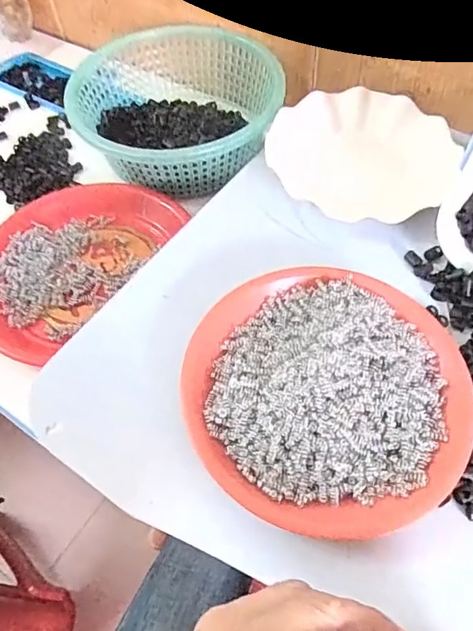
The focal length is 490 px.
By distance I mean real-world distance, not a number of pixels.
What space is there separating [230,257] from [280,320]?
88 millimetres

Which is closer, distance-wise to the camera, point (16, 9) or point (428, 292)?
point (428, 292)

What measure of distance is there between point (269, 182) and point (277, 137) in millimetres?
56

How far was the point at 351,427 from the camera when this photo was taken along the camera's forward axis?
32.8 centimetres

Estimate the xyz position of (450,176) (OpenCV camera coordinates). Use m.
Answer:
(0.198, -0.129, 0.455)

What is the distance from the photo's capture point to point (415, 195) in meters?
0.44

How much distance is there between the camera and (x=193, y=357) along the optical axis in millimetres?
353

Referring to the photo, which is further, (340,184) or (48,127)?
(48,127)

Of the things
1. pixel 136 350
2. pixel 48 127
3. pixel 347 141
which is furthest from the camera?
pixel 48 127

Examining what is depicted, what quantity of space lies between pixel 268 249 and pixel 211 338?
4.59 inches

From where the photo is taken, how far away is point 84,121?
21.11 inches

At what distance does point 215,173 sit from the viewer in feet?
1.73

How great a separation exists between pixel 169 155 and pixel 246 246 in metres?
0.14

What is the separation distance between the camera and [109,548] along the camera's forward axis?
95.8cm

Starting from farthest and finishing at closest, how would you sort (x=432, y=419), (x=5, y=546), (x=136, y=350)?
(x=5, y=546)
(x=136, y=350)
(x=432, y=419)

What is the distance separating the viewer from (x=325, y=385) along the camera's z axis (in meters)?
0.34

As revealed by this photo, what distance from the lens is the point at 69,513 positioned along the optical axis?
95.8 cm

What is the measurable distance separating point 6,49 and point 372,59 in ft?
1.91

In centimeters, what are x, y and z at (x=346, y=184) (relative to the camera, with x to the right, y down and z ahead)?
(10.3, -12.2, 45.8)

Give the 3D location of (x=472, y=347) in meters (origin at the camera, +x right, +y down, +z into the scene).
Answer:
(0.178, 0.024, 0.371)

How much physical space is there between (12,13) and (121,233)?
0.47 m

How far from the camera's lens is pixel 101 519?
0.96 m

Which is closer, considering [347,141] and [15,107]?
[347,141]
